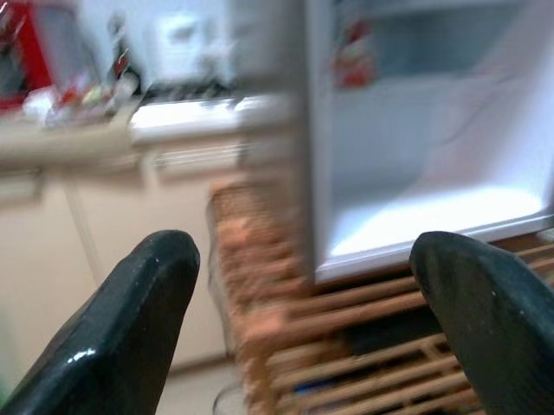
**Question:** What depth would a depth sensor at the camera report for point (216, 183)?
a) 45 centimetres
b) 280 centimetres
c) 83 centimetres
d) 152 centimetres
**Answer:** c

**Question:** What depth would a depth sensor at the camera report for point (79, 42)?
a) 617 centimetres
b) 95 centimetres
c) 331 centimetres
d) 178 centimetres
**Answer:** b

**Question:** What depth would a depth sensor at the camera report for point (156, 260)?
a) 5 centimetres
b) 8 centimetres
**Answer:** b

